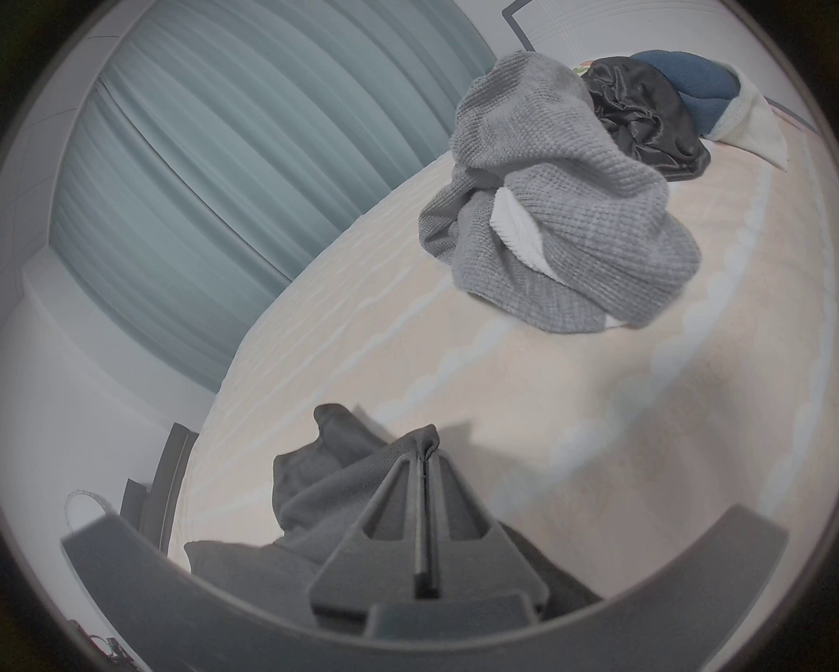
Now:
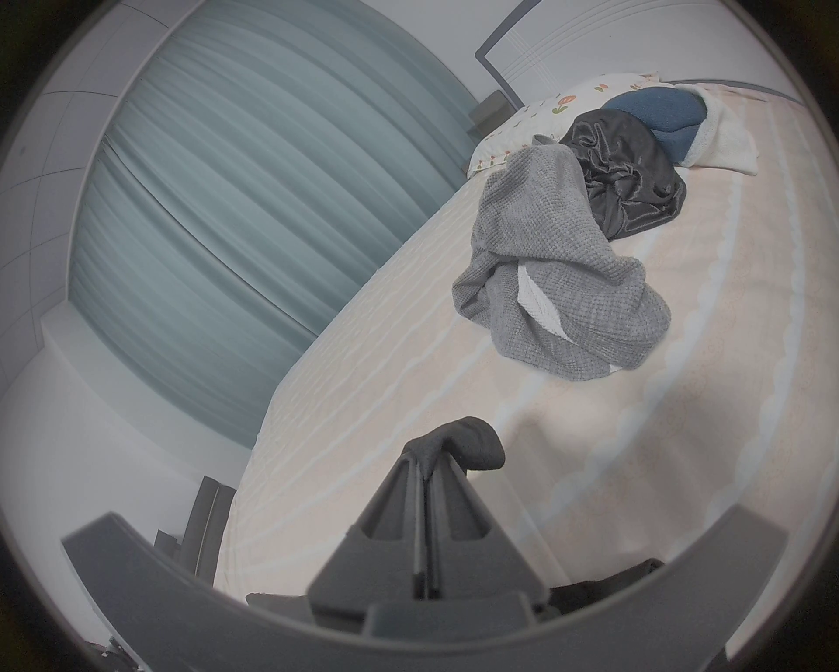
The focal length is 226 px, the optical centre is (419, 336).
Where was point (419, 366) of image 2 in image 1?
[371, 306]
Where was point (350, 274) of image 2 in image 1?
[335, 222]
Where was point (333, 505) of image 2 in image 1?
[261, 455]
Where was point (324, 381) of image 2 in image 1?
[284, 324]
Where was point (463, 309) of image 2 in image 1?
[428, 242]
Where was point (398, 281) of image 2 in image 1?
[377, 224]
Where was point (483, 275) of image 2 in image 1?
[455, 201]
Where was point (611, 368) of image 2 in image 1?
[608, 320]
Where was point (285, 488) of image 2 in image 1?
[230, 434]
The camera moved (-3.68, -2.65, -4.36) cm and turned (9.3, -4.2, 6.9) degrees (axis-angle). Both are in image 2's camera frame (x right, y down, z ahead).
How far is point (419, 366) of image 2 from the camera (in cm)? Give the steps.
Same point in image 1: (371, 306)
Lens distortion: small
Corrected for the turn = (371, 306) rotated by (-9.3, 4.2, -6.9) degrees = (387, 348)
Parallax in x = 387 - 419 = -32 px
Pixels from centre = 387 - 419 = -32 px
Depth = (focal length * move right - pixels from centre * move ahead) / parallax = (226 * (-3.68) - (-32) * (-4.36)) / (-32) = (-831.68 - 139.52) / (-32) = -971.2 / (-32) = 30.4 cm
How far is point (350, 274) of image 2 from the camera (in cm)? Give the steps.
Same point in image 1: (335, 222)
Lens distortion: too large to triangulate
Depth by eye: about 124.0 cm
